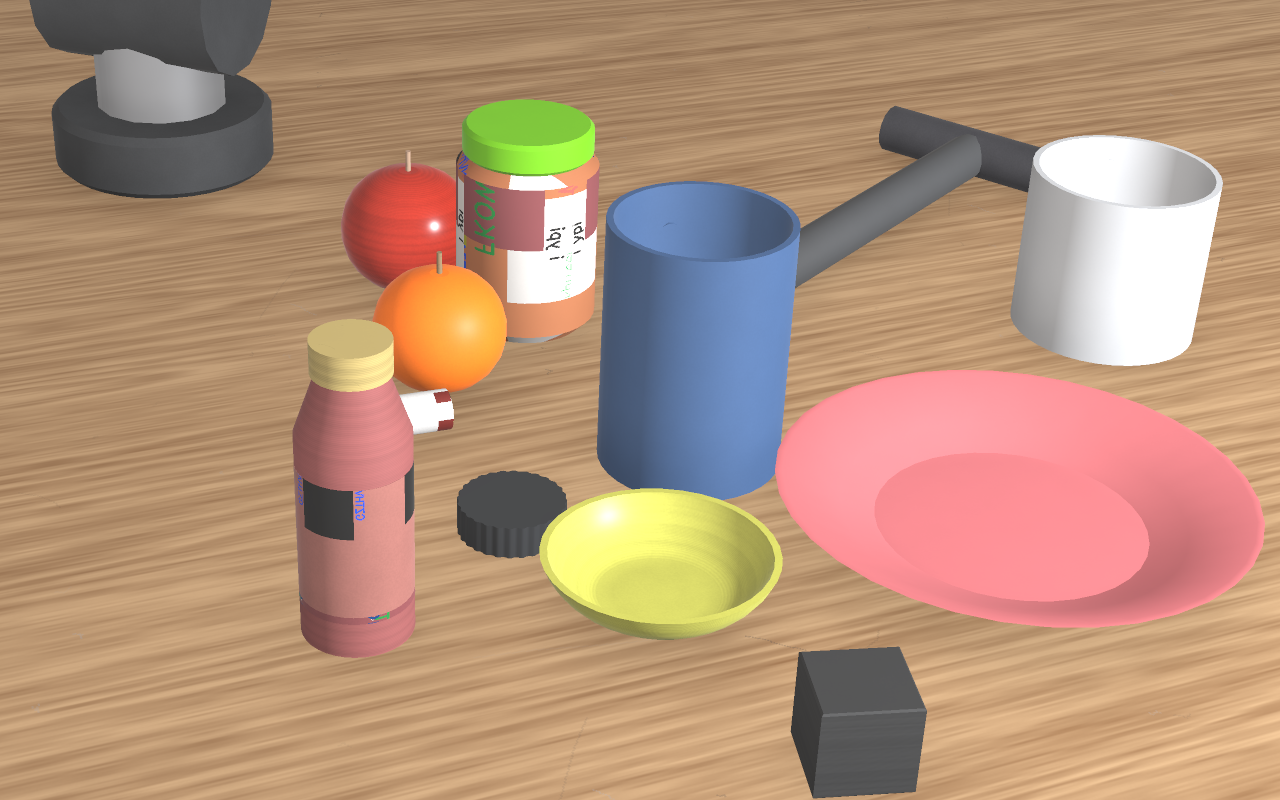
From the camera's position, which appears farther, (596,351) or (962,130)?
(962,130)

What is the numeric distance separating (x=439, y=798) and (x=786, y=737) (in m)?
0.13

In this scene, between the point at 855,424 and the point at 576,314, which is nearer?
the point at 855,424

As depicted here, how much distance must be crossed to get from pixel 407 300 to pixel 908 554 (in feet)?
0.82

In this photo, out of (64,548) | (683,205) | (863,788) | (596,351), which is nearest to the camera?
(863,788)

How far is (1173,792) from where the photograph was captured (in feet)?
2.35

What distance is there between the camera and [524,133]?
0.95 meters

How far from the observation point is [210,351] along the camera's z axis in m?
0.96

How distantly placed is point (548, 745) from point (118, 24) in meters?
0.53

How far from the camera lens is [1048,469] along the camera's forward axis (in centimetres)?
89.6

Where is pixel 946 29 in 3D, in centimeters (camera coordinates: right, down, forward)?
(21.1, -25.5, 141.5)

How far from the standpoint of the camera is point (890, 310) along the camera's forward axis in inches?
40.67

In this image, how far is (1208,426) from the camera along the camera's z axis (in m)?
0.94

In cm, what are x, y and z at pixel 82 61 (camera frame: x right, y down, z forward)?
(-34.9, -21.2, 128.6)

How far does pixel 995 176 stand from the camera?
1170 millimetres

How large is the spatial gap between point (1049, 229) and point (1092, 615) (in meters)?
0.26

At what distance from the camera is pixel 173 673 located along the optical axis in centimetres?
74.9
